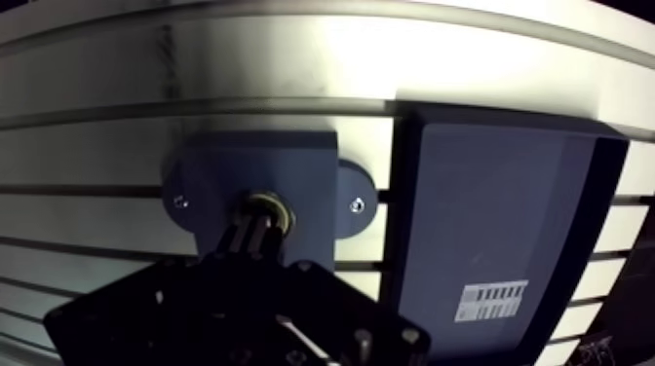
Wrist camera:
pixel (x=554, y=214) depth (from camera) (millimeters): 202
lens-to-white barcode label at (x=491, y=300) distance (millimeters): 236
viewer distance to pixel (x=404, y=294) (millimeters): 231
